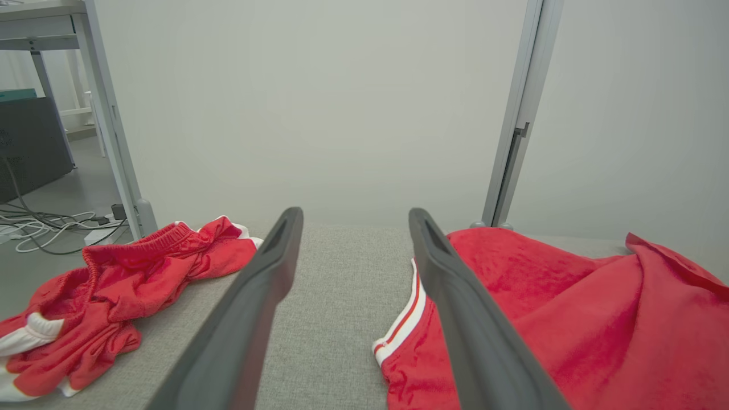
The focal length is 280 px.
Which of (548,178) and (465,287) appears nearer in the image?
(465,287)

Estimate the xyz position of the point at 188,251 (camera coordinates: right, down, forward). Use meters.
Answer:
(-0.195, 0.058, 0.308)

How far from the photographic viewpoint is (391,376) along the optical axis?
0.674ft

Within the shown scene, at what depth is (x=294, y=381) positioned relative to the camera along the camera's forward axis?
0.214 meters

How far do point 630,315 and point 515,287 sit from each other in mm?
96

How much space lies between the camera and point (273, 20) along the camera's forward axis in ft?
1.954

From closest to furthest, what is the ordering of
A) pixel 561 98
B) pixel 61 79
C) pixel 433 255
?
pixel 433 255 < pixel 561 98 < pixel 61 79

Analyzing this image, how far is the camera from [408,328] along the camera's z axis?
0.244 metres

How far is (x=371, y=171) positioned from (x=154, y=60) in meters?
0.588

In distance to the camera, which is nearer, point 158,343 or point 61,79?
point 158,343

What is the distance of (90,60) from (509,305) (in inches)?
43.17

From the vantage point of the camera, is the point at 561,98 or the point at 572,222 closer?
the point at 561,98

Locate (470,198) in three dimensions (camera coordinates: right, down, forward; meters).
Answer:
(0.277, -0.003, 0.719)

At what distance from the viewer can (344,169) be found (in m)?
0.719

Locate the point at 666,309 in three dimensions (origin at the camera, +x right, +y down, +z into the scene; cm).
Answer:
(26.9, 9.7, 23.3)

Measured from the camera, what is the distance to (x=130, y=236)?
1066 mm

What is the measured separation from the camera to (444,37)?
58.1cm

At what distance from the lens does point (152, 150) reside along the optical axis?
0.744 metres

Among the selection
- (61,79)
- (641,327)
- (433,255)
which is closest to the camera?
(433,255)

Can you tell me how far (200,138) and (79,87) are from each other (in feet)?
10.298

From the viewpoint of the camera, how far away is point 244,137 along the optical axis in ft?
2.320

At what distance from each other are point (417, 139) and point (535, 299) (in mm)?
460

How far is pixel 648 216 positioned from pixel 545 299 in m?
0.687
